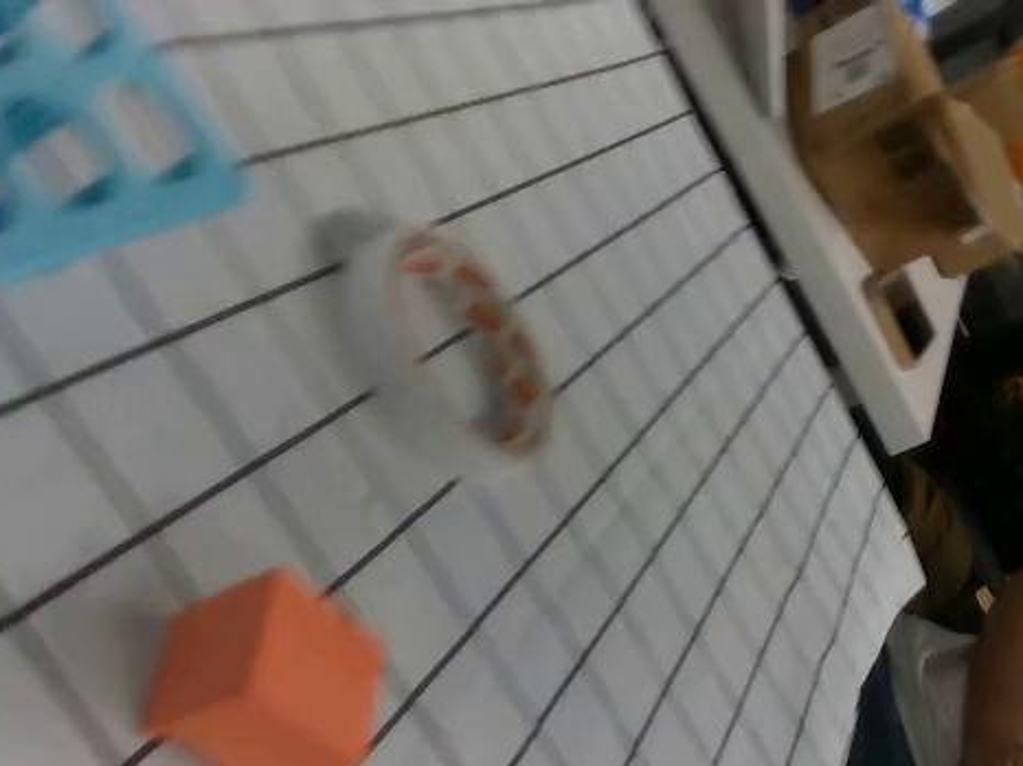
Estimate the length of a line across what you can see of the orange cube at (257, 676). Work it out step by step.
Actual size ~ 5.6 cm
Edges: (174, 624), (367, 746)
Apparent size = sqrt((367 - 174)**2 + (746 - 624)**2) = 228 px
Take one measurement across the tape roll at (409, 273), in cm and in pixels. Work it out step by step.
Actual size ~ 9.2 cm
Edges: (403, 230), (493, 476)
Apparent size = sqrt((493 - 403)**2 + (476 - 230)**2) = 262 px
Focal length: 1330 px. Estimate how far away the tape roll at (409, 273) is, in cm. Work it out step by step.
Depth = focal length * actual size / apparent size = 1330 * 9.2 / 262 = 46.7 cm
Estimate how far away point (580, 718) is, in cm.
47.0
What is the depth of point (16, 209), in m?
0.27
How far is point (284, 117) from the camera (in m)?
0.47
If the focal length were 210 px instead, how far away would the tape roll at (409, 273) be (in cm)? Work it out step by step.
Depth = focal length * actual size / apparent size = 210 * 9.2 / 262 = 7.4 cm
